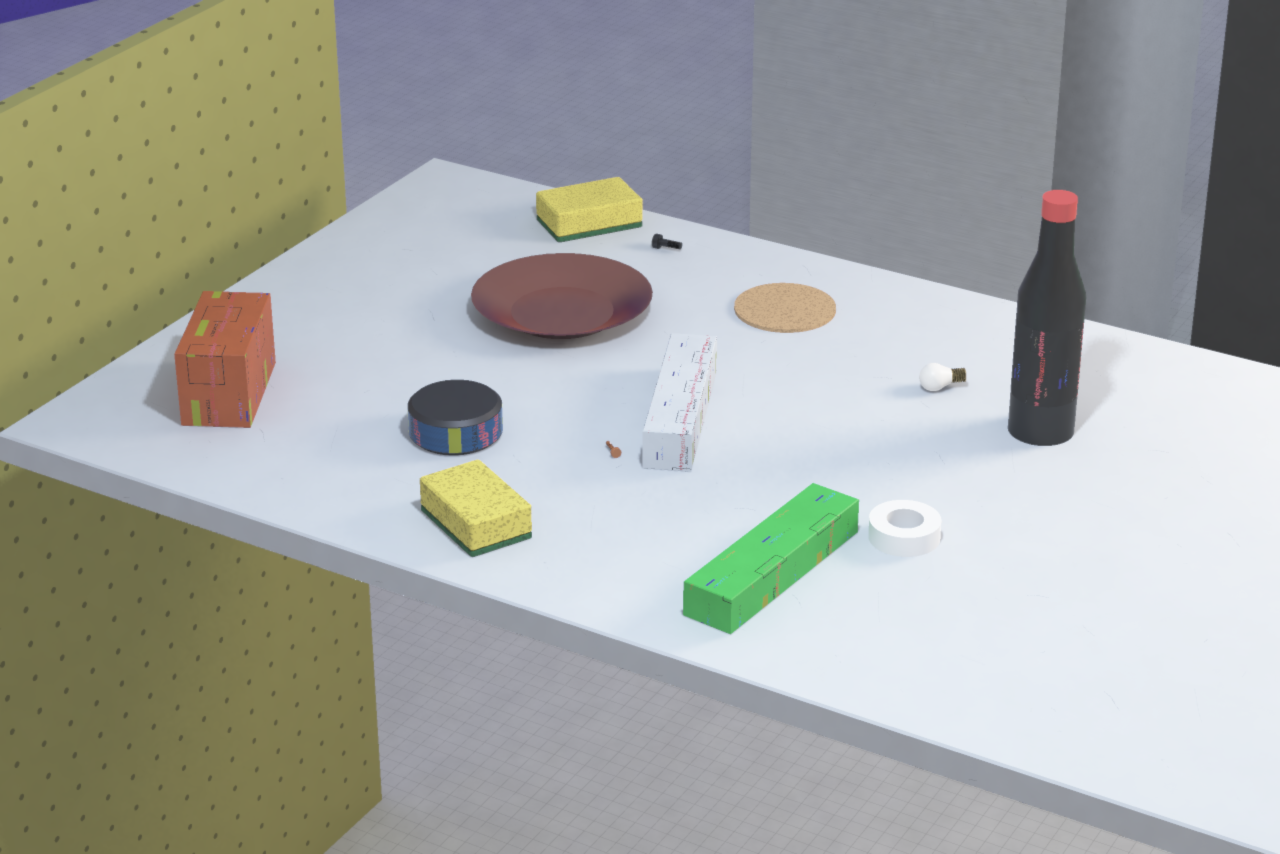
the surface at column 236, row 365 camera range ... 2.4 m
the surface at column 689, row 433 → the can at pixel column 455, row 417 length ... 0.2 m
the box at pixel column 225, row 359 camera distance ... 2.4 m
